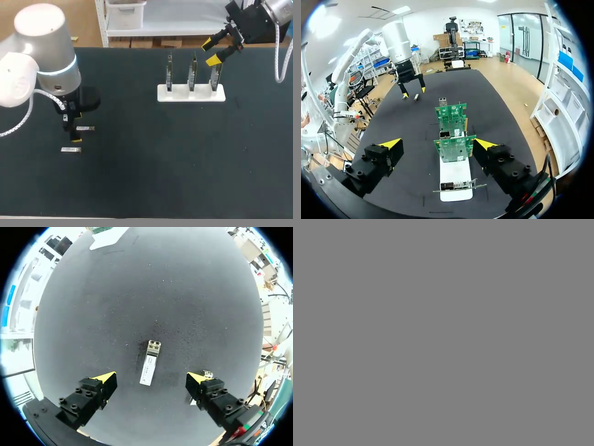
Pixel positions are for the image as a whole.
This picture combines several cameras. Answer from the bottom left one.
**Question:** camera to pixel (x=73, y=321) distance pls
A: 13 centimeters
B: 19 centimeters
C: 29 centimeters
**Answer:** A

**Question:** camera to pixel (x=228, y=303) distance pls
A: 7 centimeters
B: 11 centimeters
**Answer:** B

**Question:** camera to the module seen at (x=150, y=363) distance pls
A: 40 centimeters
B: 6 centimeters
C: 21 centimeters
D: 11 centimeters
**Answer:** D

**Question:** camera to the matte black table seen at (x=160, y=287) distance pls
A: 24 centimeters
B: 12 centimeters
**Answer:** B

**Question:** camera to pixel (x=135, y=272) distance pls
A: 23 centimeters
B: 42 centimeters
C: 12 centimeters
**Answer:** C

